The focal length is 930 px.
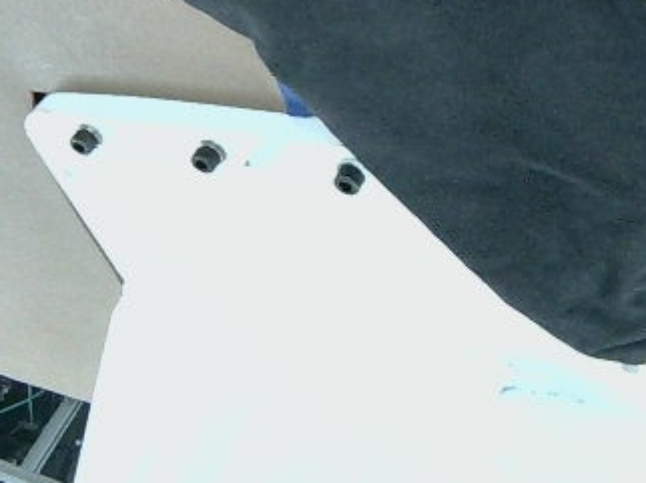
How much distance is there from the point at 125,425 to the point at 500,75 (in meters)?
0.256

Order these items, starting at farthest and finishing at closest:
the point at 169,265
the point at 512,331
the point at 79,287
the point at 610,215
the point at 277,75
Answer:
the point at 79,287
the point at 169,265
the point at 512,331
the point at 277,75
the point at 610,215

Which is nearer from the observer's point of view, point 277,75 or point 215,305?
point 277,75

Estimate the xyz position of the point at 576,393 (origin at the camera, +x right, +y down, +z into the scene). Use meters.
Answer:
(0.103, 0.061, 0.384)

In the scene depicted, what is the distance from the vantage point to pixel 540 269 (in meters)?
0.311

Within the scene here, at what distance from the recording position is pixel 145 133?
36.3cm

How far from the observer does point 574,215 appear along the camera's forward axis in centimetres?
29.1

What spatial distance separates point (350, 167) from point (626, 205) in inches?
3.77

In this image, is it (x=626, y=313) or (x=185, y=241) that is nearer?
(x=626, y=313)

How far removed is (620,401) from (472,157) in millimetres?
145

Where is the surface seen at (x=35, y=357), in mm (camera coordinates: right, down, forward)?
(-203, 81, 668)

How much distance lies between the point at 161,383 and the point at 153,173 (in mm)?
111

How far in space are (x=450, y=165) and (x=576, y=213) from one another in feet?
0.138

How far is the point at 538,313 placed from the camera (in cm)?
32.4

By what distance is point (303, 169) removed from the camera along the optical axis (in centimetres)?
33.4

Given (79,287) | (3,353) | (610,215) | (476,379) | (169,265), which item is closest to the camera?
(610,215)

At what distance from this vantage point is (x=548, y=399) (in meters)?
0.391

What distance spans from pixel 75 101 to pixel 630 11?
234mm

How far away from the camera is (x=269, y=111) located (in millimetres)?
340

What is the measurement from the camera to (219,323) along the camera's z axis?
1.439 feet

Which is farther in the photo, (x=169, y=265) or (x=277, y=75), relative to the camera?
(x=169, y=265)

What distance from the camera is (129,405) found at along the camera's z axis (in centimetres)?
43.7

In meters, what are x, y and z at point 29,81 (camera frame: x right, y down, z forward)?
(-0.125, -0.068, 0.392)
